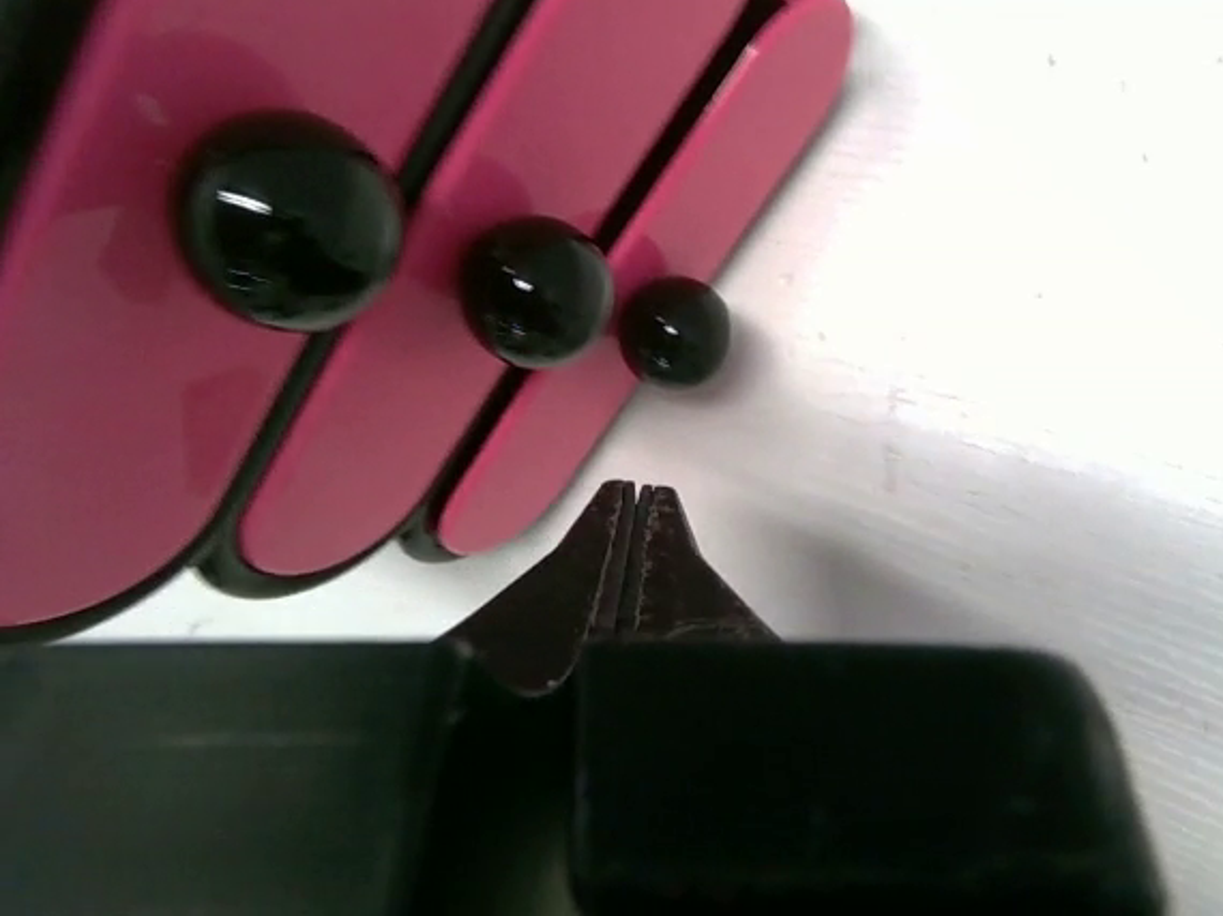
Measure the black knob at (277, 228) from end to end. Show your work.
True span ≈ 2.8 cm
Edges: (211, 295), (360, 146)
Apparent span = sqrt((360 - 211)^2 + (295 - 146)^2) = 211 px
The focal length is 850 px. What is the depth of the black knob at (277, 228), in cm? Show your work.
Depth = focal length * true span / apparent span = 850 * 2.8 / 211 = 11.3 cm
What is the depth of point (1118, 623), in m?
0.20
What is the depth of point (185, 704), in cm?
3.3
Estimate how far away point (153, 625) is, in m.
0.37
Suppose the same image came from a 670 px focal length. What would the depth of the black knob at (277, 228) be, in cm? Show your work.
Depth = focal length * true span / apparent span = 670 * 2.8 / 211 = 8.9 cm
